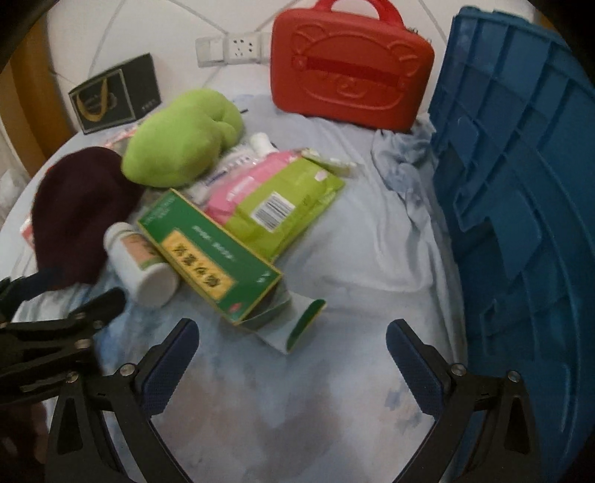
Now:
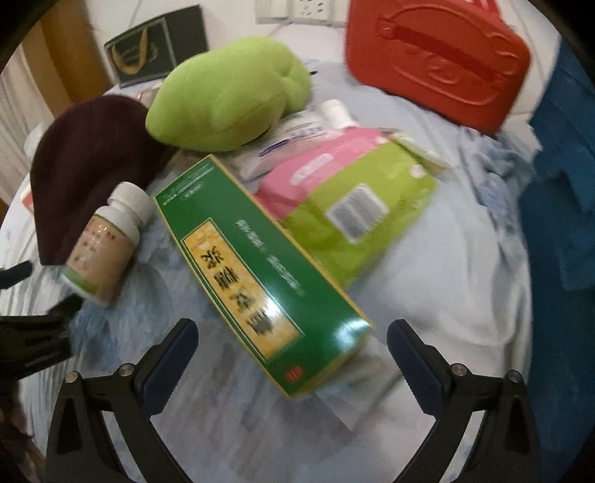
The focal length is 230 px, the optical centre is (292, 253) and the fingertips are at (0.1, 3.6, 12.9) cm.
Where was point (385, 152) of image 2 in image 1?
[294, 167]
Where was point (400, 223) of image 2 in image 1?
[310, 214]
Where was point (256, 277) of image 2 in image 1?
[209, 256]
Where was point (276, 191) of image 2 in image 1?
[217, 207]
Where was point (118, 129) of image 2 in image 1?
[102, 175]
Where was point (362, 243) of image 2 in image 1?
[279, 231]
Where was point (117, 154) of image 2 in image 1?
[103, 194]
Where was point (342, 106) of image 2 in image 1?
[265, 137]
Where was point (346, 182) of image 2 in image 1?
[263, 193]
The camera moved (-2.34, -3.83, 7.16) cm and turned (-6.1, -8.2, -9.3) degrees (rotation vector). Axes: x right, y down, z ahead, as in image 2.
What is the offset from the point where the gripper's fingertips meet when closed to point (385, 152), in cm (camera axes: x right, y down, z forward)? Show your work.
Match in image 1: (294, 167)
Lens distortion: too large to triangulate
Depth ≈ 16.9 cm
Right of the camera ≈ 7.8 cm
Down from the camera ≈ -8.5 cm
Offset = (right, down, depth) - fingertips = (7.8, -8.5, 16.9) - (0.1, 3.6, 12.9) = (7.7, -12.1, 4.0) cm
Between the fingers? no
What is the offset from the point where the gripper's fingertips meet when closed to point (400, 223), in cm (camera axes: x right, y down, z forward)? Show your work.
Match in image 1: (310, 214)
Lens distortion: too large to triangulate
Depth ≈ 16.0 cm
Right of the camera ≈ 8.2 cm
Down from the camera ≈ -2.3 cm
Offset = (right, down, depth) - fingertips = (8.2, -2.3, 16.0) - (0.1, 3.6, 12.9) = (8.1, -5.9, 3.1) cm
Between the fingers? no
